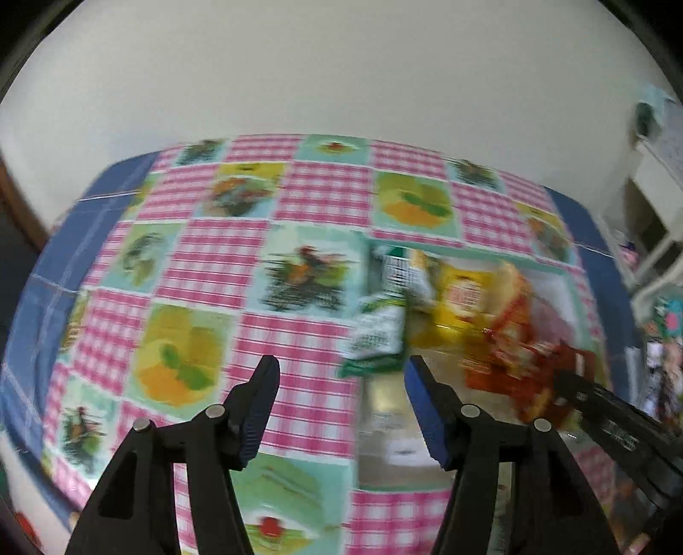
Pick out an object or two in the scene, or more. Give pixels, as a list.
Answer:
- tray (512, 265)

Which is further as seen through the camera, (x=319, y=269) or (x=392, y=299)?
(x=319, y=269)

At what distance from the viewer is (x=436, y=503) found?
16.2cm

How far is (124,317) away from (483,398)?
39.7cm

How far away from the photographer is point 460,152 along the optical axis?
400 millimetres

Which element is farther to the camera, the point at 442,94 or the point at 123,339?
the point at 442,94

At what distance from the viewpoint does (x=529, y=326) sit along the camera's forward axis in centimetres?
19.0

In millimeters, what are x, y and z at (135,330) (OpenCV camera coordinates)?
(-236, 42, 233)

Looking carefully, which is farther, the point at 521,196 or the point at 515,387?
the point at 521,196

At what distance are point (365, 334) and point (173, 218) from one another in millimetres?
325

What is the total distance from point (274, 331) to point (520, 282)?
0.848ft

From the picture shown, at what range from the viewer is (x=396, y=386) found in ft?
0.557

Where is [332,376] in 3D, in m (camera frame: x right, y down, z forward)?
(-0.007, 0.074, 0.225)

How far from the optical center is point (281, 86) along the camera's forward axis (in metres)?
0.335

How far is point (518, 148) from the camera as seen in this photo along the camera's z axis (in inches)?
14.41

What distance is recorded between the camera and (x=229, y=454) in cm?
6.0

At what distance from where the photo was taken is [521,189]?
15.06 inches

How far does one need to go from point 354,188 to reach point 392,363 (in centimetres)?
25.9
